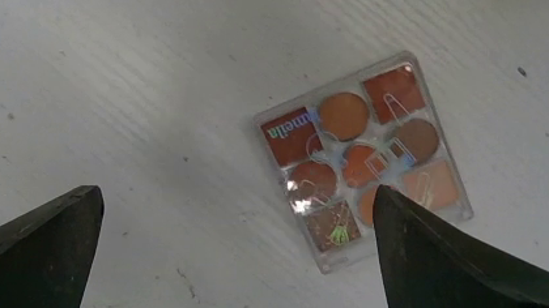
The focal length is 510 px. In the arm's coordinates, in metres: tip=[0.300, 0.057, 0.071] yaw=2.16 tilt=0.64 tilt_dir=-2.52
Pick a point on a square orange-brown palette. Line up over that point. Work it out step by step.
Square orange-brown palette: pixel (366, 157)
Going straight down, the gripper lands at: (245, 146)
Gap right in the picture ≈ 0.048 m
Gap up in the picture ≈ -0.002 m
Picture right, in the arm's axes = (cos(yaw), sin(yaw)) = (cos(2.16), sin(2.16)) = (-0.556, 0.831)
Picture up, in the arm's axes = (-sin(yaw), cos(yaw)) = (-0.831, -0.556)
Move = gap right × picture right + gap up × picture up = 0.048 × (-0.556, 0.831) + (-0.002) × (-0.831, -0.556) = (-0.025, 0.041) m
Goal = tip + move = (0.300, 0.057) + (-0.025, 0.041) = (0.275, 0.098) m
Length of the move = √((-0.025)² + 0.041²) = 0.048 m
Lined up before the move (within 0.02 m)? 0.048 ≥ 0.02, so no
